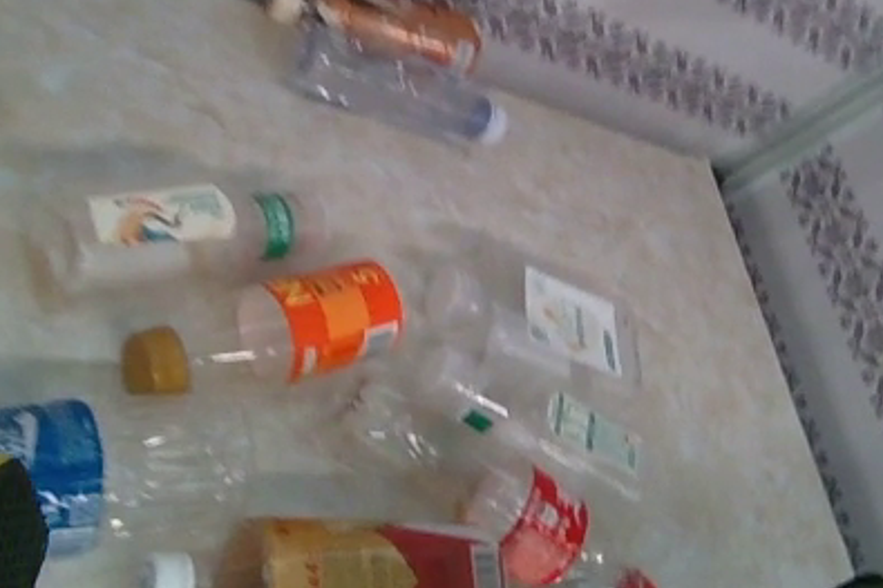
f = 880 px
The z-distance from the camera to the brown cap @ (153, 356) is forty-three centimetres.
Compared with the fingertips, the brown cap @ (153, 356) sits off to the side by fifteen centimetres to the left.
